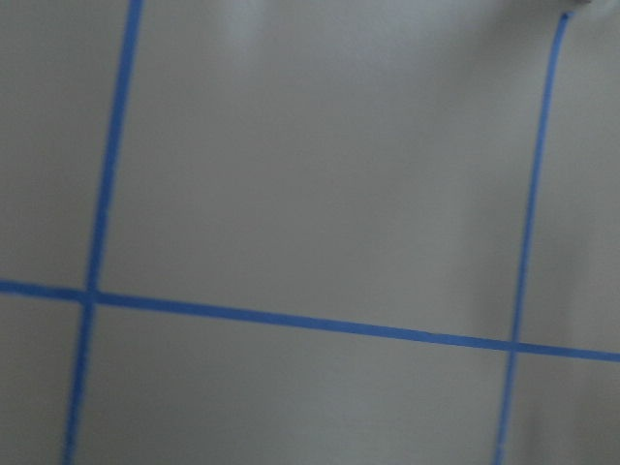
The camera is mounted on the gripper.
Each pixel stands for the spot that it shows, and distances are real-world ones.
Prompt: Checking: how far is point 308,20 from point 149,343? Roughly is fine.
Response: 12 inches

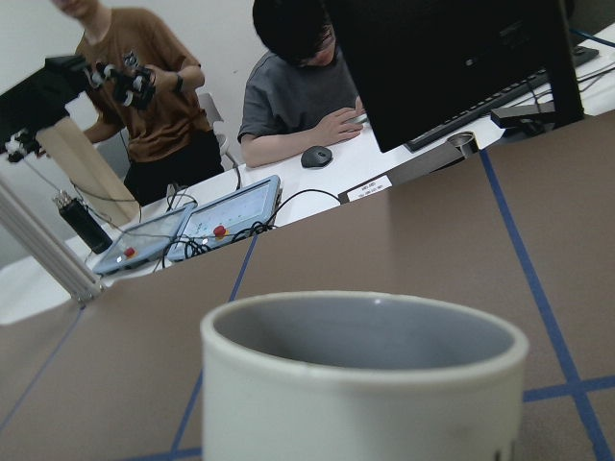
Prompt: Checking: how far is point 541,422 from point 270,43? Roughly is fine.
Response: 45 inches

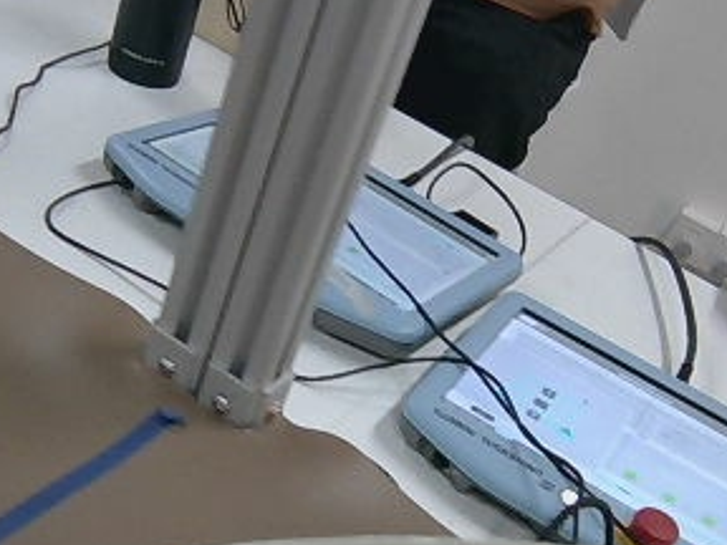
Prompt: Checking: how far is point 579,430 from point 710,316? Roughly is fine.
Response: 14 inches

